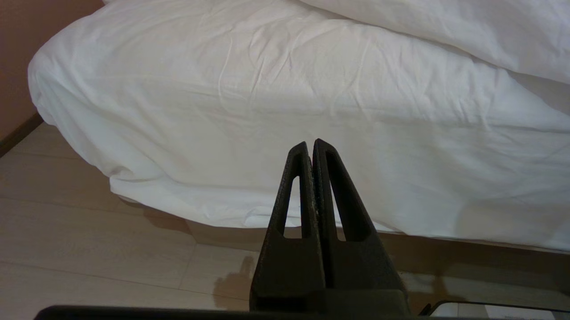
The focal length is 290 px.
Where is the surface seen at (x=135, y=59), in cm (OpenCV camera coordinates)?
(-22.8, -16.0, 43.4)

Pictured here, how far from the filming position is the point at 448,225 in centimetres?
46.8

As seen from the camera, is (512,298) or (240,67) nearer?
(240,67)

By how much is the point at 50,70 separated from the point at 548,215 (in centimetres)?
79.0

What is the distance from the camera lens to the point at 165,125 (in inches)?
17.65

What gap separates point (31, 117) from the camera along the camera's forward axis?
119.2 cm

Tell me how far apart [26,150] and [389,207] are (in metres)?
1.34

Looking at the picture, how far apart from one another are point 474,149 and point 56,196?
118.2 centimetres

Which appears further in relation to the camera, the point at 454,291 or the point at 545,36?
the point at 454,291

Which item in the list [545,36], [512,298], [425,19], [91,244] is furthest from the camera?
[91,244]

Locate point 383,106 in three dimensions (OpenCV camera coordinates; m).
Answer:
(0.125, -0.075, 0.374)

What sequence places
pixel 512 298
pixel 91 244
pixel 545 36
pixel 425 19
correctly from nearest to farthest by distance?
1. pixel 545 36
2. pixel 425 19
3. pixel 512 298
4. pixel 91 244

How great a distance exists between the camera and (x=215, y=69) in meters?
0.41

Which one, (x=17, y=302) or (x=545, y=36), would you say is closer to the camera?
(x=545, y=36)

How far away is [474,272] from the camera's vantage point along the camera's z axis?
2.481ft

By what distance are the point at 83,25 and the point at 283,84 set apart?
0.38m

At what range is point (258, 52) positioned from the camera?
41.5 centimetres

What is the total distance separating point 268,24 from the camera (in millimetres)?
463

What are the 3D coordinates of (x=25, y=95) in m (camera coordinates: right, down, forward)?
(-1.049, -0.281, 1.156)

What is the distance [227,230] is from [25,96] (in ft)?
3.47

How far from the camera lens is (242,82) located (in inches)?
15.64

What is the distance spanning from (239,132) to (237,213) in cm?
16.0

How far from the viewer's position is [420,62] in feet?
1.26
